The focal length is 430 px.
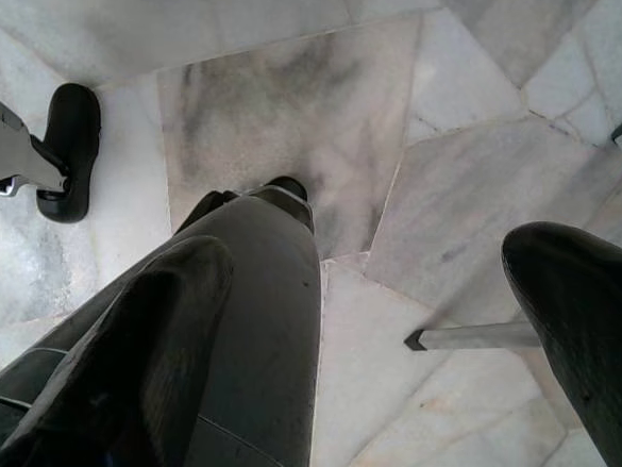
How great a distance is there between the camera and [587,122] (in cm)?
58.7

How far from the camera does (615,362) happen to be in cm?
6.8

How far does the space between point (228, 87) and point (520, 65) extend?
38.3 cm

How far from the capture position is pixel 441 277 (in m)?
0.618

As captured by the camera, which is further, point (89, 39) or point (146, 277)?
point (89, 39)

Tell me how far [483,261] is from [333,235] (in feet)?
0.710

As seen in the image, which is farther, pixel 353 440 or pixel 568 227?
pixel 353 440

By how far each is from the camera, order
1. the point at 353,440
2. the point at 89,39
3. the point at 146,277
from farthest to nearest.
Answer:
1. the point at 353,440
2. the point at 89,39
3. the point at 146,277

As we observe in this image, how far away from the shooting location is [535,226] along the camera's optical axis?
0.312 feet

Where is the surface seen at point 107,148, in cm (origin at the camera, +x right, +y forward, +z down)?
(-26.5, 55.5, -11.1)

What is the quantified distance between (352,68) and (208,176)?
23.4cm

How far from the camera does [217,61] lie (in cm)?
53.9

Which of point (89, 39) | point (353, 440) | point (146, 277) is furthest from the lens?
point (353, 440)

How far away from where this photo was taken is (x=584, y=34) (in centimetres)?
56.4

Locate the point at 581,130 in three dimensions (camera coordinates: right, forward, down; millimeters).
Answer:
(365, 588, -140)

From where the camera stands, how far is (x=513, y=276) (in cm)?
9.9

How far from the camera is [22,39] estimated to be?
51.8 cm

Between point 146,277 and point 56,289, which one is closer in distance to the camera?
point 146,277

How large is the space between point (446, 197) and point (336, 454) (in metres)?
0.428

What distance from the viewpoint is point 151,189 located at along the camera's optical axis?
1.870 feet

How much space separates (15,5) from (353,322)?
0.595 m

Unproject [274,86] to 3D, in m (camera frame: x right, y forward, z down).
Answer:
(-0.047, 0.551, -0.189)
